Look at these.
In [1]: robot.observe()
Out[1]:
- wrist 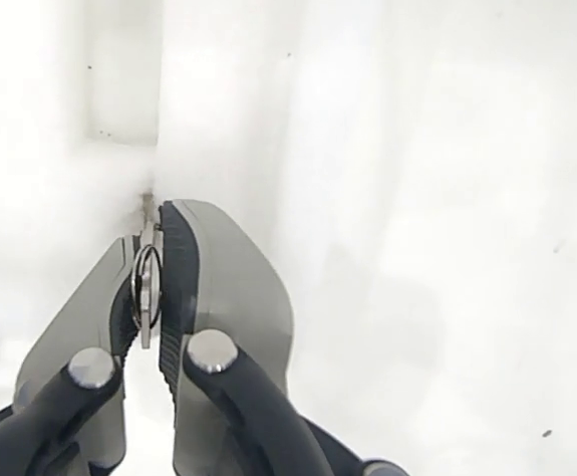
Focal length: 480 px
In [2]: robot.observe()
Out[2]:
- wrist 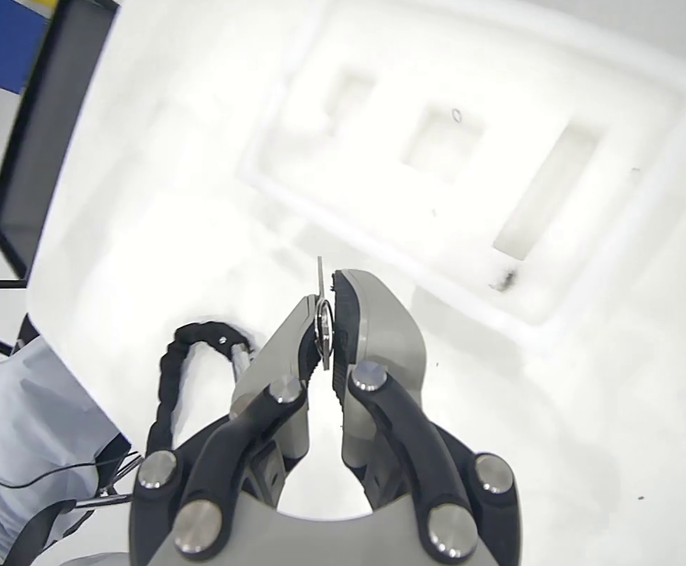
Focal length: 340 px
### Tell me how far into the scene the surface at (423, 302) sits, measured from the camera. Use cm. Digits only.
29.6

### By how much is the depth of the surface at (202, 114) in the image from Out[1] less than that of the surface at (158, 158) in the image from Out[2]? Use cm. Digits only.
29.4

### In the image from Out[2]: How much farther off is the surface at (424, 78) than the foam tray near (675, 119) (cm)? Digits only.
6.7

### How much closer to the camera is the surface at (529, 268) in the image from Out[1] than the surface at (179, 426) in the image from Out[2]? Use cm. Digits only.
22.6

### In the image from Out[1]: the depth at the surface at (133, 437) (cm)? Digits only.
20.4

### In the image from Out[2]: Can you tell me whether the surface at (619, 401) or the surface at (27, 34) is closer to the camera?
surface at (619, 401)

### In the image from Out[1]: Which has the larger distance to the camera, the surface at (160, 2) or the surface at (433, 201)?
surface at (433, 201)

